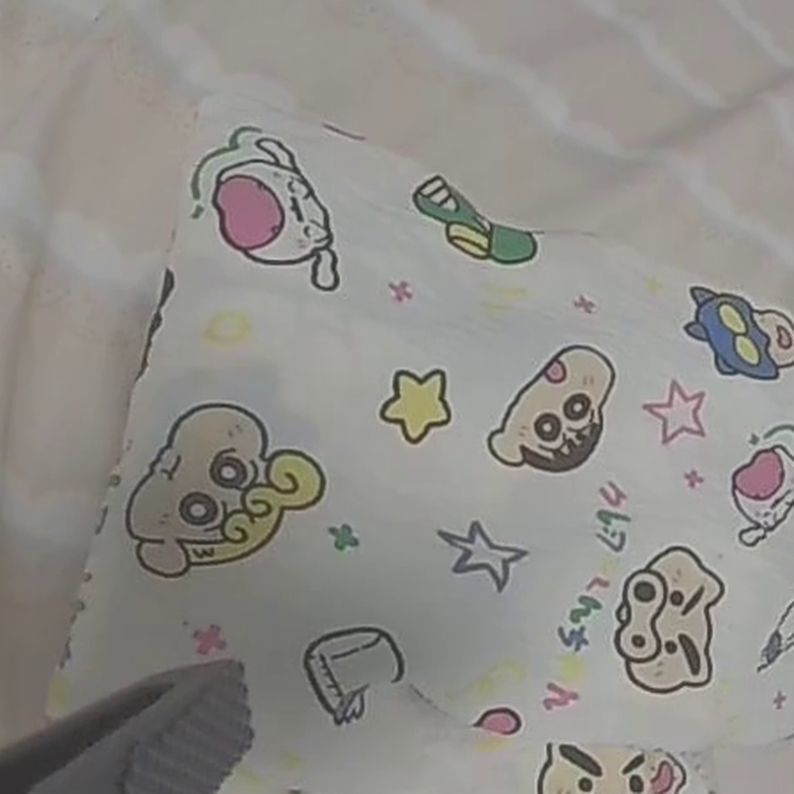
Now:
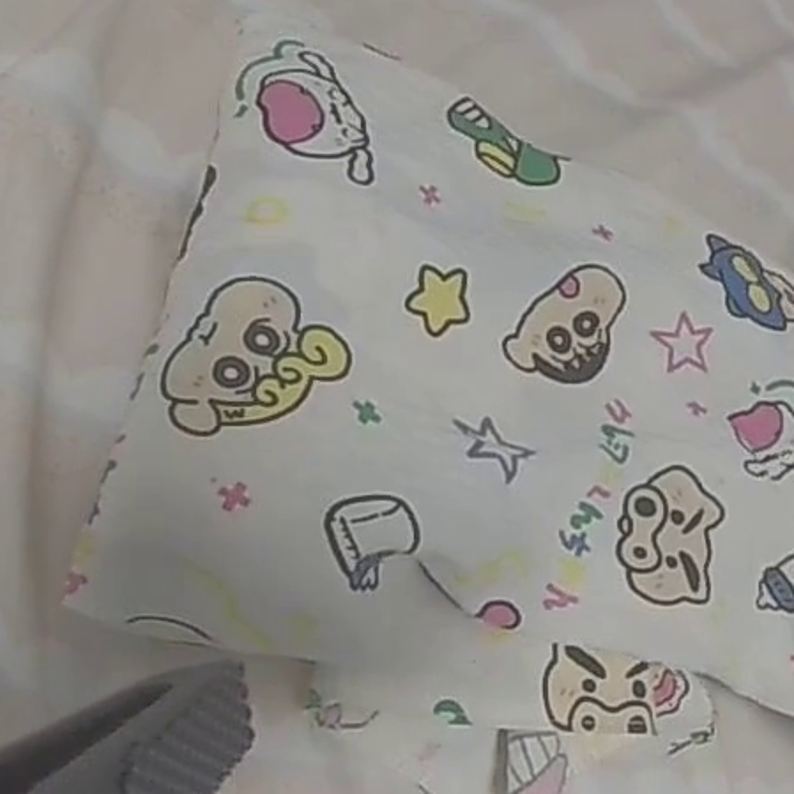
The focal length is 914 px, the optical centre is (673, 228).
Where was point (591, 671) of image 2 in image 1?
[587, 770]
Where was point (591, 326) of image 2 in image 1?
[582, 409]
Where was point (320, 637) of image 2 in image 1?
[305, 769]
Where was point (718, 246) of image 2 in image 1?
[706, 299]
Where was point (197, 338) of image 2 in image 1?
[161, 472]
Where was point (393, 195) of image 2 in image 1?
[361, 297]
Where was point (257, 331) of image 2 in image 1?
[223, 463]
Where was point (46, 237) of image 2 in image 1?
[0, 359]
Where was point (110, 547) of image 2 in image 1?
[83, 687]
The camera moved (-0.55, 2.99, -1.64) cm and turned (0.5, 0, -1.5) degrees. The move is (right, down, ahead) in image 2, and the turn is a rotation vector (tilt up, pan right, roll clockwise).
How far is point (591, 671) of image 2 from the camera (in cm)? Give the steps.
Same point in image 1: (587, 770)
Lens distortion: too large to triangulate
Depth ≈ 28.0 cm
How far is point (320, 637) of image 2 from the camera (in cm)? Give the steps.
Same point in image 1: (305, 769)
Lens distortion: too large to triangulate
Depth ≈ 22.3 cm
